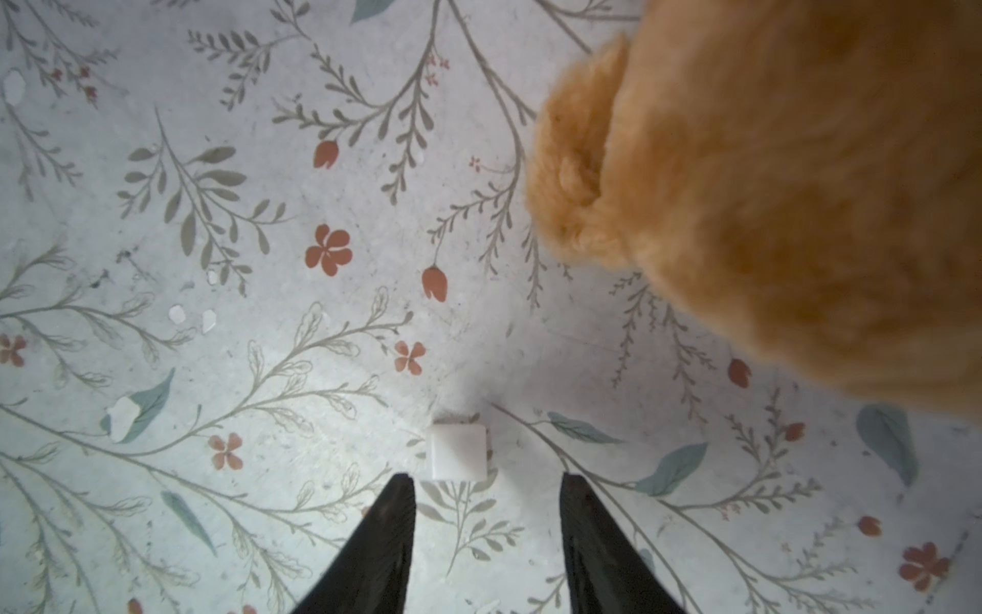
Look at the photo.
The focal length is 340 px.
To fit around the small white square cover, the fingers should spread 2.1 cm.
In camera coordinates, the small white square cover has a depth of 12.3 cm.
